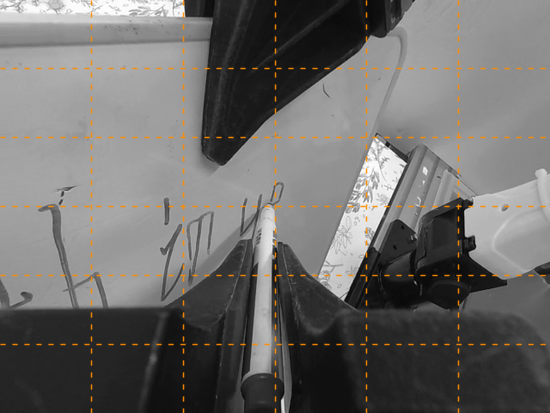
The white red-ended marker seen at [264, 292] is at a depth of 108 mm.
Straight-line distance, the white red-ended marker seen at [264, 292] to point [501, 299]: 543 mm.
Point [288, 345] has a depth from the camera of 76 mm.
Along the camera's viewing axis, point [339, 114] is 203 mm out.
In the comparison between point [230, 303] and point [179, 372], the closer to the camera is point [179, 372].
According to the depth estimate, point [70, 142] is 101 mm from the camera.
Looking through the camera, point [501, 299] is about 504 mm away.
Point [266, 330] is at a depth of 91 mm.
